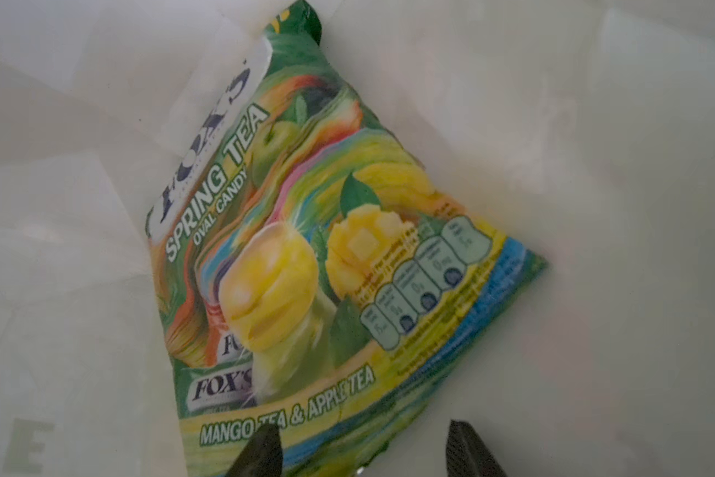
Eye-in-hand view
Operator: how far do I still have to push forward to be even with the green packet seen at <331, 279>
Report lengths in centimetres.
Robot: Estimated 3.7 cm.
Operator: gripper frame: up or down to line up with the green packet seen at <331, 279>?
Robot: Move up.
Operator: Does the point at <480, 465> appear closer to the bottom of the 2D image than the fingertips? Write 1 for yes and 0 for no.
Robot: 1.
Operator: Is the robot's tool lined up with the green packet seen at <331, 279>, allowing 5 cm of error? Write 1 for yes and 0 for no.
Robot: 1
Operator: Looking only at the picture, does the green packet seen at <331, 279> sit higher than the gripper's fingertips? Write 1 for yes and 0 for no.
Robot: 1.
